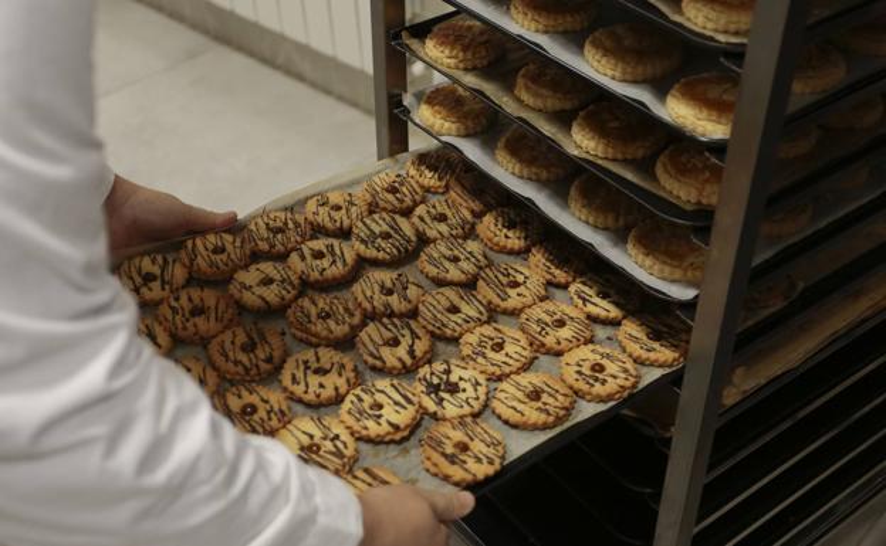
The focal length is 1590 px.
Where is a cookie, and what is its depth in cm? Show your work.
Location: (633, 51)
Opposite edges: (585, 50), (682, 54)
Size in pixels = √((682 - 585)² + (54 - 50)²) = 97 px
True size ≈ 8.7 cm
Depth = focal length × true size / size in pixels = 1590 × 8.7 / 97 = 142.6 cm
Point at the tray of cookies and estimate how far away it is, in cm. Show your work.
Location: (403, 324)
Opposite edges: (122, 281), (685, 353)
Size in pixels = √((685 - 122)² + (353 - 281)²) = 568 px
True size ≈ 53.9 cm
Depth = focal length × true size / size in pixels = 1590 × 53.9 / 568 = 150.9 cm
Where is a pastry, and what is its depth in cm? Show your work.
Location: (616, 132)
Opposite edges: (572, 125), (666, 139)
Size in pixels = √((666 - 572)² + (139 - 125)²) = 95 px
True size ≈ 8.8 cm
Depth = focal length × true size / size in pixels = 1590 × 8.8 / 95 = 147.3 cm
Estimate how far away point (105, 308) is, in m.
1.085
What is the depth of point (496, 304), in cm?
153.3
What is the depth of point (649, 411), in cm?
159.4
